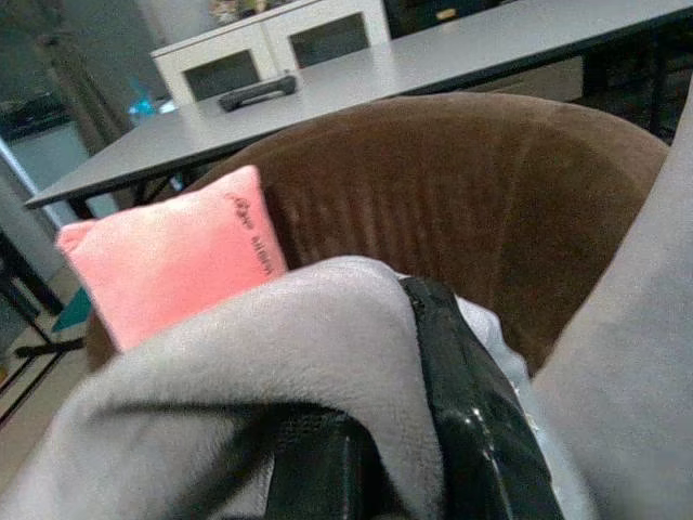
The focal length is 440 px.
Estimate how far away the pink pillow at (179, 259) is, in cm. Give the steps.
Real span ≈ 25.0 cm
Opposite edges: (87, 291), (272, 229)
Span in pixels = √((272 − 87)² + (291 − 229)²) = 195 px
Distance from the camera = focal length × real span / span in pixels = 440 × 25.0 / 195 = 56.4 cm
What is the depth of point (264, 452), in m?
0.061
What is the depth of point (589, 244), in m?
0.475
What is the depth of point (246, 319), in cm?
6.2
